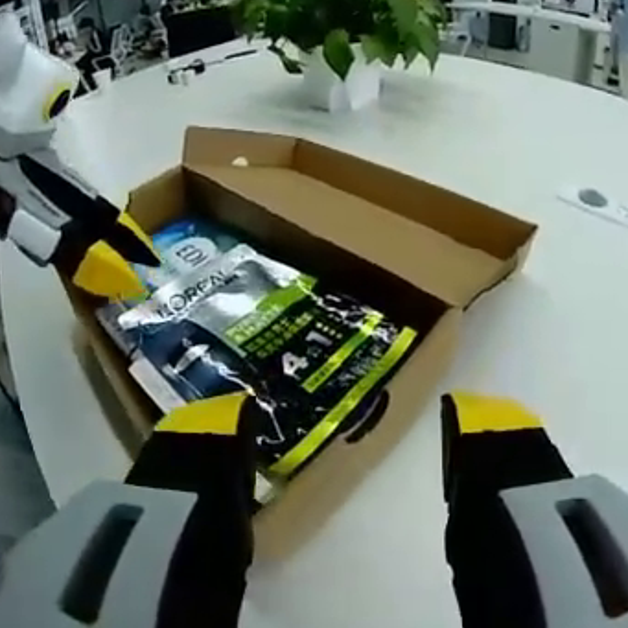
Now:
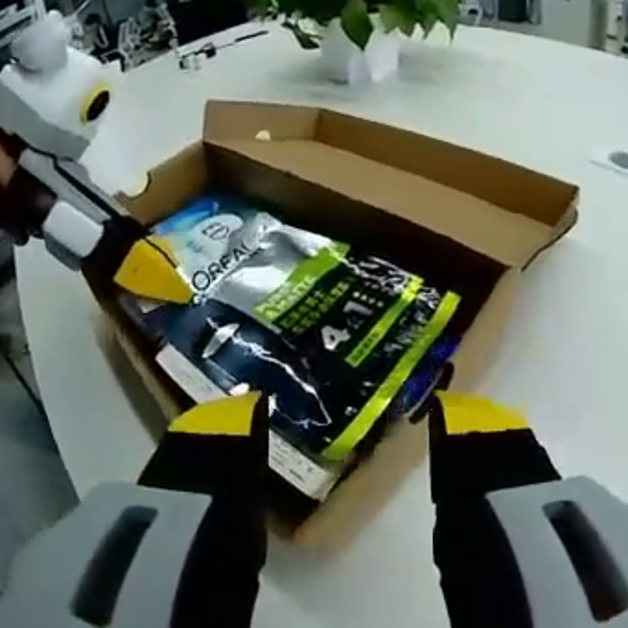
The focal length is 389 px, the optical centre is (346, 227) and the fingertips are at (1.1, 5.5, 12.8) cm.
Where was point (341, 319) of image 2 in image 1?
[302, 347]
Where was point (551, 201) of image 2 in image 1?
[509, 238]
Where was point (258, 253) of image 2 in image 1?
[233, 280]
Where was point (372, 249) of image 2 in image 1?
[338, 284]
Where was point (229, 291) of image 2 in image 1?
[203, 314]
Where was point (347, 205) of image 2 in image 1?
[310, 240]
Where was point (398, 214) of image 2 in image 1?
[355, 251]
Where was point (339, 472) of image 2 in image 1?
[281, 486]
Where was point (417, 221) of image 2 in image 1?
[371, 260]
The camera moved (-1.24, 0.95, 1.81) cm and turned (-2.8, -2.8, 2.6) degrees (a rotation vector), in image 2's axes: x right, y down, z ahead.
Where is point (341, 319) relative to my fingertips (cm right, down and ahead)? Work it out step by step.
Same point in image 1: (302, 347)
Lens distortion: too large to triangulate
Estimated depth ~ 19.5 cm
Right of the camera = (x - centre x) * depth / focal length = (341 - 346) * 19.5 / 389 = -0.3 cm
Down from the camera = (y - centre y) * depth / focal length = (319 - 227) * 19.5 / 389 = 4.6 cm
Offset = (right, down, depth) - fingertips = (-0.3, 4.6, 19.5) - (1.1, 5.5, 12.8) = (-1.4, -0.9, 6.7) cm
Between the fingers? no
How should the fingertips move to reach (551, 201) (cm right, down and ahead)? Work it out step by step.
Same point in image 1: (509, 238)
Lens distortion: too large to triangulate
Estimated depth ~ 28.9 cm
Right of the camera ~ 16.9 cm
Down from the camera ~ -2.1 cm
Offset = (right, down, depth) - fingertips = (16.9, -2.1, 28.9) - (1.1, 5.5, 12.8) = (15.8, -7.6, 16.1) cm
Between the fingers? no
